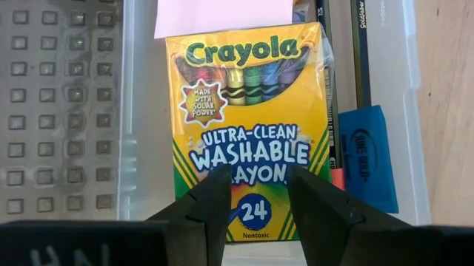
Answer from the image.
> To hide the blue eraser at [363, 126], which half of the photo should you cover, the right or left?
Right.
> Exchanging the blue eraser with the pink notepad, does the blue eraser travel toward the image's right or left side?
Left.
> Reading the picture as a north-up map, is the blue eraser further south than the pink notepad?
Yes.
